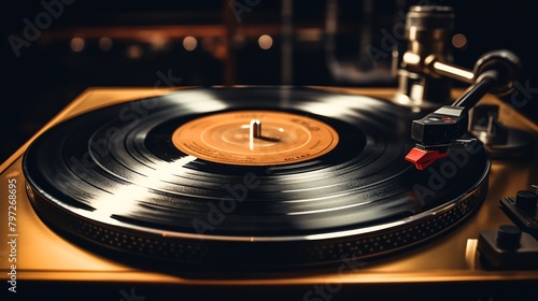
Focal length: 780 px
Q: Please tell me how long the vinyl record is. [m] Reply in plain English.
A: 0.262 metres end to end.
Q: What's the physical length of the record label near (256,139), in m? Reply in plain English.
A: close to 0.114 metres
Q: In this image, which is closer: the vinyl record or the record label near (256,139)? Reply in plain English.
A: Going with the vinyl record.
